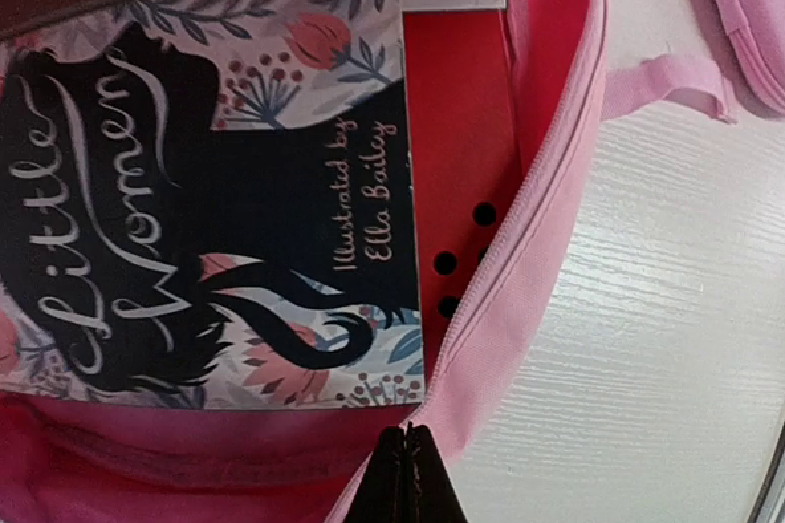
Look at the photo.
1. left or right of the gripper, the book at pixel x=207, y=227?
With the gripper as reference, the book at pixel x=207, y=227 sits to the left.
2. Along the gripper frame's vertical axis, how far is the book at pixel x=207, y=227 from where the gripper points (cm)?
In the tool frame, the vertical correction needed to align with the book at pixel x=207, y=227 is 3.1 centimeters up.
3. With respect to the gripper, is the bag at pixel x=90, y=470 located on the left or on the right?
Measured against the claw, the bag at pixel x=90, y=470 lies left.
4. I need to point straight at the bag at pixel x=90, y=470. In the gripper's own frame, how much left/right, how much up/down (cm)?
The in-plane displacement from the gripper axis to the bag at pixel x=90, y=470 amounts to 13.4 centimeters left and 6.8 centimeters down.
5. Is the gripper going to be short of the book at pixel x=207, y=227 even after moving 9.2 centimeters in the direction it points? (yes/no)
no
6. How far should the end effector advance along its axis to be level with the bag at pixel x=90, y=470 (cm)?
Along the tool axis, the bag at pixel x=90, y=470 sits beyond the tool tip by 1.3 centimeters.
